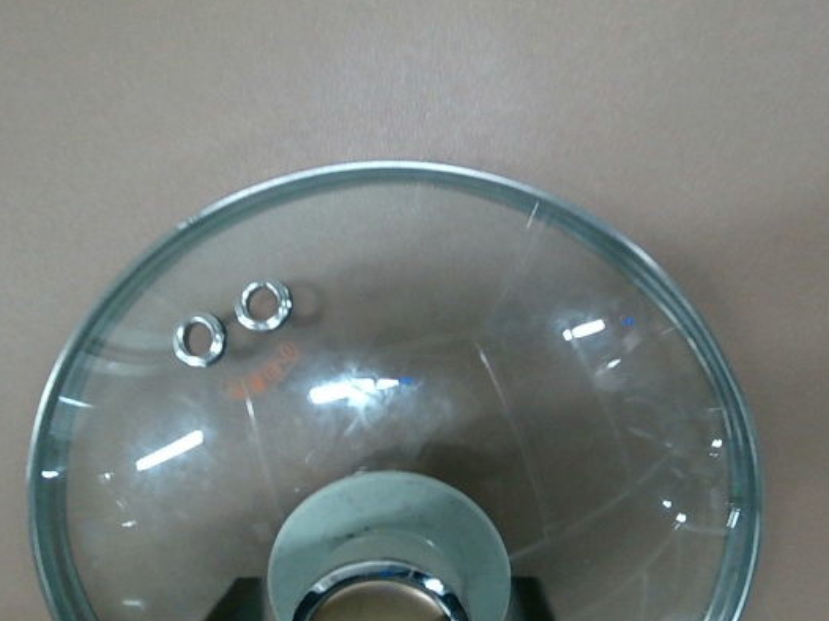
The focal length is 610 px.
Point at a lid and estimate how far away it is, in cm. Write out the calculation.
Location: (435, 320)
Opposite edges: (37, 421), (751, 425)
Size in pixels = √((751 − 37)² + (425 − 421)²) = 714 px
Physical size ≈ 23.3 cm
Distance from the camera = focal length × physical size / size in pixels = 610 × 23.3 / 714 = 19.9 cm
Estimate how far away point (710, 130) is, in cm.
18.1
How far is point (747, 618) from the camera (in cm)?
21.7
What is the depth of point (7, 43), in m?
0.174
